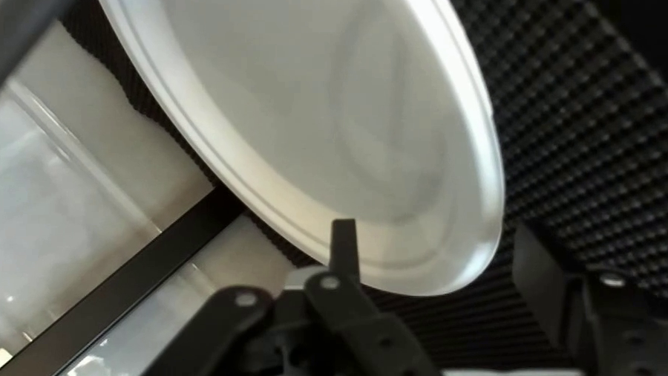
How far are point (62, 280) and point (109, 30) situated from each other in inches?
6.40

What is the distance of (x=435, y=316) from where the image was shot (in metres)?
0.29

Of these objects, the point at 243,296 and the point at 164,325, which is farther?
the point at 164,325

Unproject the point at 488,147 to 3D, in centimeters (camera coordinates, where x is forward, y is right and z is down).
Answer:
(13.6, 3.9, -1.0)

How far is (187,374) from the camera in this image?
9.4cm

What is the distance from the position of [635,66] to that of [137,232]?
0.33 metres

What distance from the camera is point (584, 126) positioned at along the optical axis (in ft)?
0.47

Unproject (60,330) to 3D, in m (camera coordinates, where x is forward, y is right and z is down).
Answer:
(0.336, -0.167, 0.087)

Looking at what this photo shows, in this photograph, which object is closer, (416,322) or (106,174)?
(416,322)

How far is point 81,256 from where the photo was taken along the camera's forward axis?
0.36 meters

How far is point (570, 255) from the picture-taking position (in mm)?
137

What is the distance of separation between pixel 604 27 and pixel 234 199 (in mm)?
296

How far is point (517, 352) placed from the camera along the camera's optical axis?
0.25 metres

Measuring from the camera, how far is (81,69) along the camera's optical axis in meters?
0.39

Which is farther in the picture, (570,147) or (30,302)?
(30,302)

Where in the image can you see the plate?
(299, 77)

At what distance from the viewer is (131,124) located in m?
0.39
